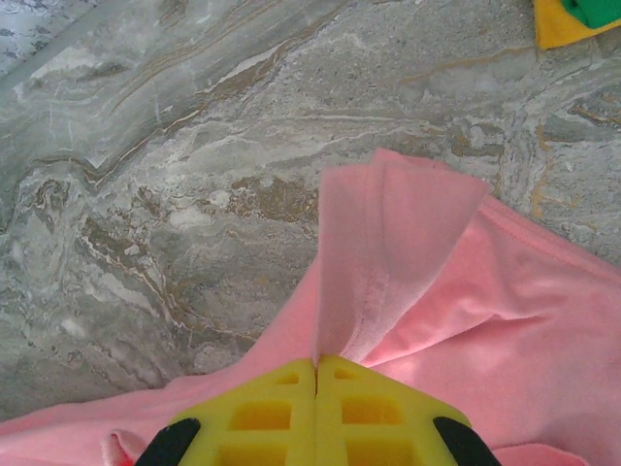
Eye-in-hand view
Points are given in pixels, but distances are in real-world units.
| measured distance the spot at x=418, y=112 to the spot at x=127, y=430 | 28.2 cm |
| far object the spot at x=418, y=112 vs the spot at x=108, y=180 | the spot at x=108, y=180 |
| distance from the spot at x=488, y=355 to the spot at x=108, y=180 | 30.6 cm |
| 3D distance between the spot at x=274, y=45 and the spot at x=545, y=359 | 24.0 cm |
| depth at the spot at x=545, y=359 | 17.2 cm |
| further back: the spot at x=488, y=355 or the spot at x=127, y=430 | the spot at x=127, y=430 |
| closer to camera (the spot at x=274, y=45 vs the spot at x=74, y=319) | the spot at x=274, y=45 |
